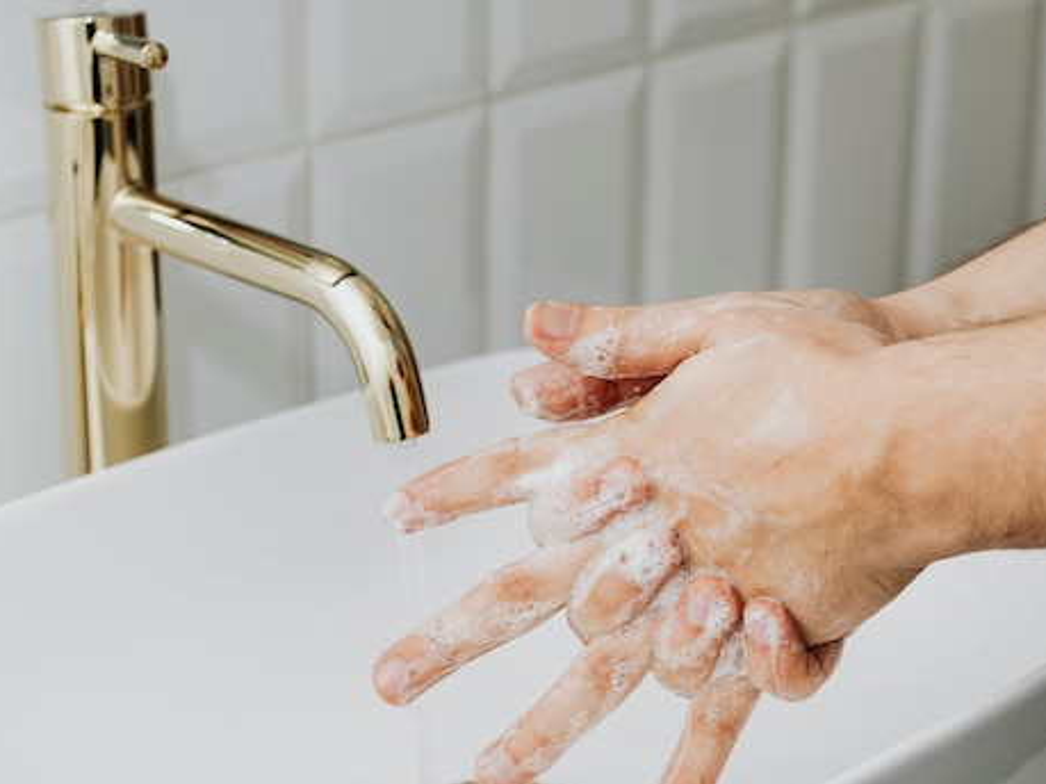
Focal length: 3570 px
[request] What's the camera depth reading for the gold faucet at (153,224)? A rough figure will do.
[reply] Around 4 ft
[request] Distance of the point at (577,55) from the lens? A rough figure will do.
[reply] Around 5 ft
[request] how far behind the point at (746,352), depth-wise, is the point at (926,133)? A rough figure will do.
[reply] Around 2 ft
[request] Tell me how far into the scene the point at (142,591) sits, measured from the camera. A rough figure will do.
[reply] Around 4 ft
